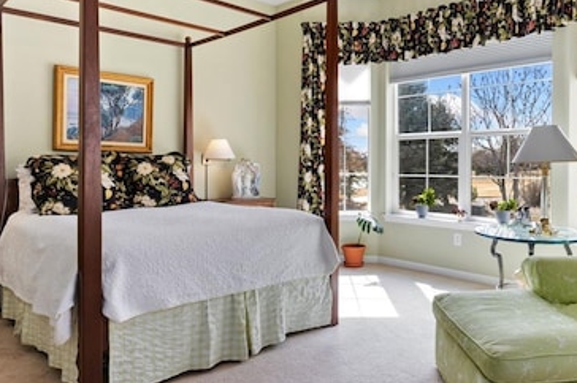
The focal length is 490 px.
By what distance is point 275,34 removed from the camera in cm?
565

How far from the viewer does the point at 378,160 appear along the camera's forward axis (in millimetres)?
5182

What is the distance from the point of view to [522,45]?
13.0ft

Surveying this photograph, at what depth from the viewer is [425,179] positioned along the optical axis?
4.93 meters

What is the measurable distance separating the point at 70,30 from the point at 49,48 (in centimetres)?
24

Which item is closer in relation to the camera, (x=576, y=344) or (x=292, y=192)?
(x=576, y=344)

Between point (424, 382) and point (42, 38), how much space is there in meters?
3.87

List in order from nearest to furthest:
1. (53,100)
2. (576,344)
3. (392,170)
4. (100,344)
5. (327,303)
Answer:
1. (576,344)
2. (100,344)
3. (327,303)
4. (53,100)
5. (392,170)

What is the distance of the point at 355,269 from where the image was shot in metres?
5.03

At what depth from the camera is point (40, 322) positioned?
9.88ft

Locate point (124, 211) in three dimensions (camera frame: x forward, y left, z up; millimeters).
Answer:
(3812, 1194, -134)

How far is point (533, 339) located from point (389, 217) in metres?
3.26

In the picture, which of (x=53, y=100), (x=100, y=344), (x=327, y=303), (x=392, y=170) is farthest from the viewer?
(x=392, y=170)

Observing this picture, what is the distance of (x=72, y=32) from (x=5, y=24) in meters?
0.48

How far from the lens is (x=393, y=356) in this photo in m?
2.87

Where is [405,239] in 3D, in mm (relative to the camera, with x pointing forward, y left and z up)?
(5023, -1233, -499)

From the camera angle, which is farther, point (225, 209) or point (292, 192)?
point (292, 192)

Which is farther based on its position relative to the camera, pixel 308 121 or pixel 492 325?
pixel 308 121

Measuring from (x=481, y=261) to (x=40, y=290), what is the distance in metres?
3.44

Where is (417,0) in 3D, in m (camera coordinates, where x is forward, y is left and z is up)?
(4.72, -1.32, 1.95)

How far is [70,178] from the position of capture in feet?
12.4

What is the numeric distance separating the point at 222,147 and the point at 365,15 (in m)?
2.10

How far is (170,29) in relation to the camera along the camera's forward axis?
191 inches
